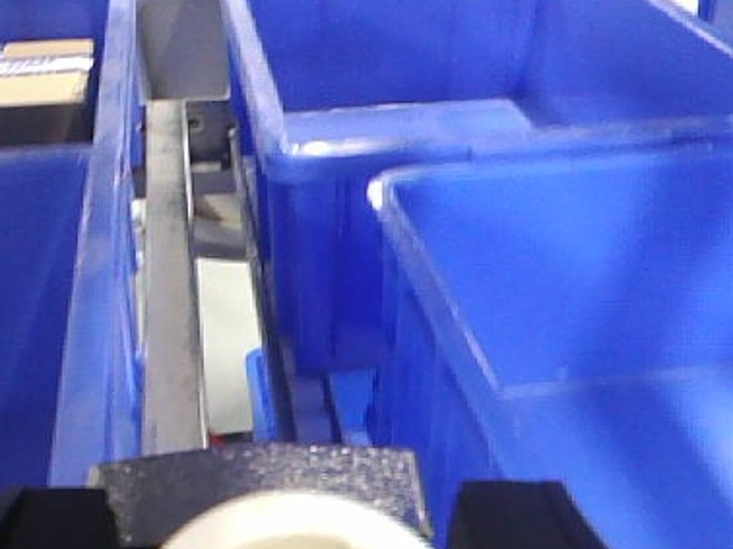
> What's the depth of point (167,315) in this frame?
0.643 metres
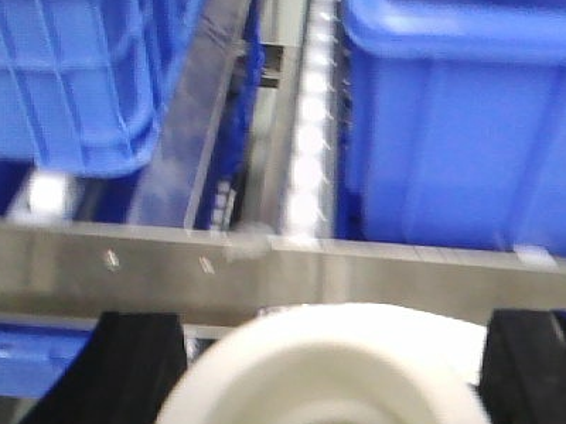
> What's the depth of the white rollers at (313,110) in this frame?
0.517 metres
